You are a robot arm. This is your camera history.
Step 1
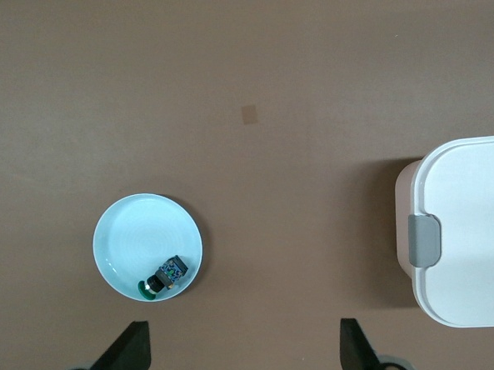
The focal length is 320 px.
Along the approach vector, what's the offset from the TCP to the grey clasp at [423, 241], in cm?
Roughly 23.0 cm.

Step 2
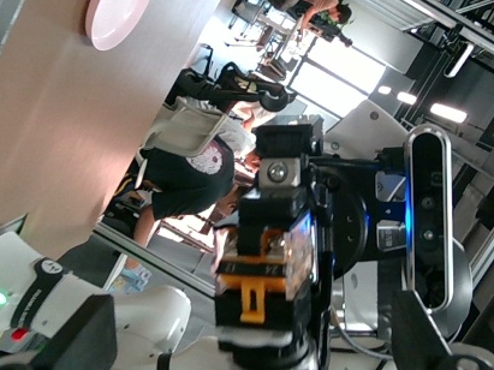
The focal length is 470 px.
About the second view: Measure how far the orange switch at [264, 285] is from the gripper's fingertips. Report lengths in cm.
Roughly 0.6 cm.

